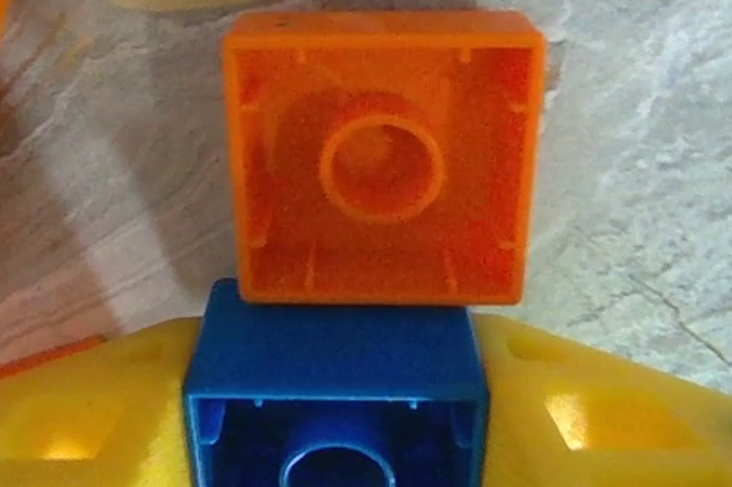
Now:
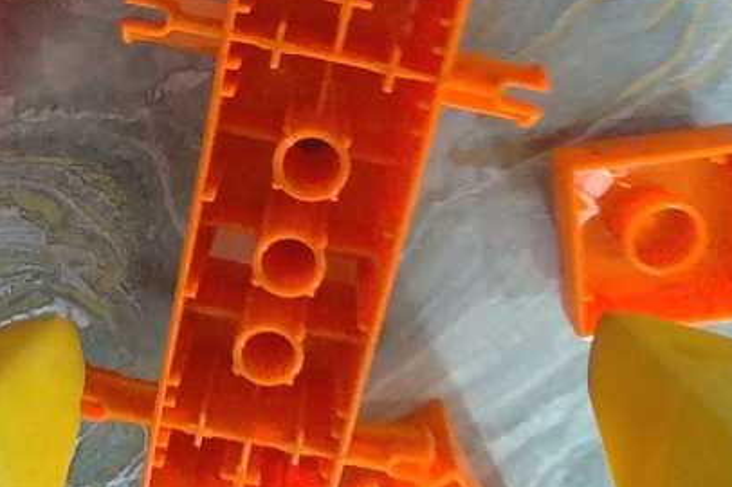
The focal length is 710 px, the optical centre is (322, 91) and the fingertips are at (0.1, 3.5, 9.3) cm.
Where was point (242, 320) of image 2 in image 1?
out of view
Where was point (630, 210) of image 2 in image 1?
[335, 118]
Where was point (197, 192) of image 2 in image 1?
out of view
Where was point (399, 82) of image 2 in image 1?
out of view
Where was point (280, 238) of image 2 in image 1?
out of view
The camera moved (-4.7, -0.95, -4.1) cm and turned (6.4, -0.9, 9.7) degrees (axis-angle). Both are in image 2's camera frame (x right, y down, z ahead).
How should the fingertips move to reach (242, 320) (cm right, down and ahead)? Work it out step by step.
In image 1: out of view, so can't triangulate
Depth ≈ 11.0 cm
Right of the camera = (x − centre x) × depth ÷ focal length = (242 − 322) × 11.0 ÷ 710 = -1.2 cm
Down from the camera = (y − centre y) × depth ÷ focal length = (320 − 91) × 11.0 ÷ 710 = 3.5 cm
From the fingertips = (right, down, depth) − fingertips = (-1.2, 3.5, 11.0) − (0.1, 3.5, 9.3) = (-1.3, 0.0, 1.7) cm
If I closed now, would that point be between the fingertips? no
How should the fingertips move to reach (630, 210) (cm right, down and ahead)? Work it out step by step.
In image 1: (335, 118)
Lens distortion: small
Corrected for the turn = (335, 118) rotated by (-6.4, 0.9, -9.7) degrees = (357, 194)
Disparity in x = 357 − 630 = -273 px
Pixels from centre = 357 − 322 = 35 px
Depth = (focal length × move right − pixels from centre × move ahead) ÷ disparity = (710 × (-4.7) − 35 × (-4.1)) ÷ (-273) = (-3337 − (-143.5)) ÷ (-273) = -3193.5 ÷ (-273) = 11.7 cm
Right of the camera = (x − centre x) × depth ÷ focal length = (630 − 322) × 11.7 ÷ 710 = 5.1 cm
Down from the camera = (y − centre y) × depth ÷ focal length = (210 − 91) × 11.7 ÷ 710 = 2.0 cm
From the fingertips = (right, down, depth) − fingertips = (5.1, 2.0, 11.7) − (0.1, 3.5, 9.3) = (5.0, -1.5, 2.4) cm
If I closed now, would that point be between the fingertips? no
